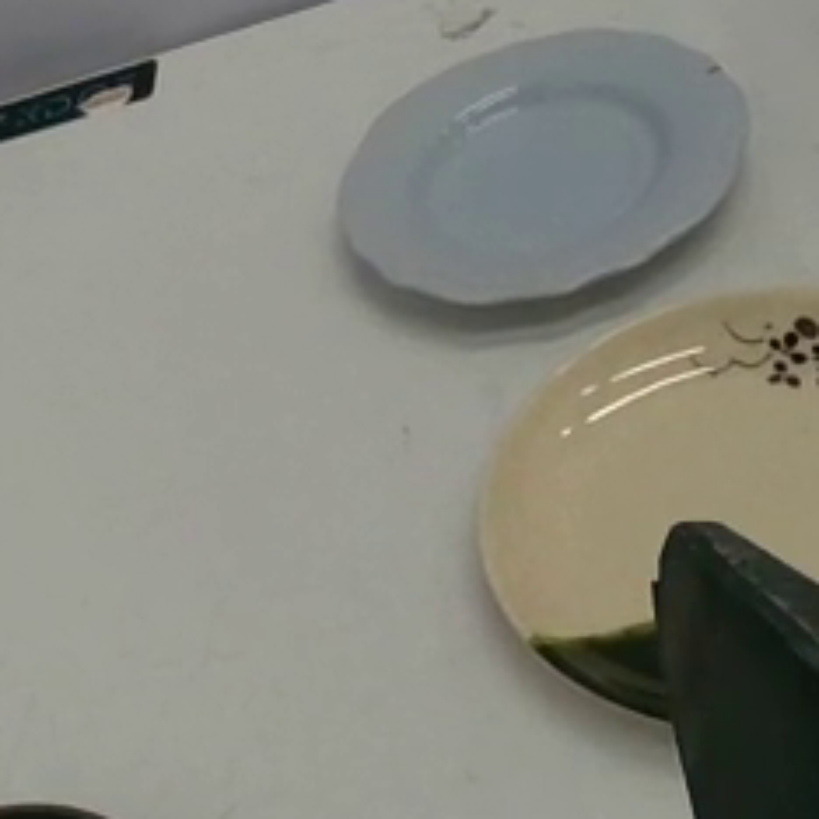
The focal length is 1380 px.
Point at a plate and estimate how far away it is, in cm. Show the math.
Position in the image: (540, 169)
Edge pixels: (348, 233), (743, 102)
Apparent span = √((743 - 348)² + (233 - 102)²) = 416 px
True span ≈ 14.8 cm
Distance from the camera = focal length × true span / apparent span = 1380 × 14.8 / 416 = 49.1 cm
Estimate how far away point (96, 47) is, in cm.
68.1
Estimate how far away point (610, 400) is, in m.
0.424
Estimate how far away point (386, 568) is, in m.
0.416
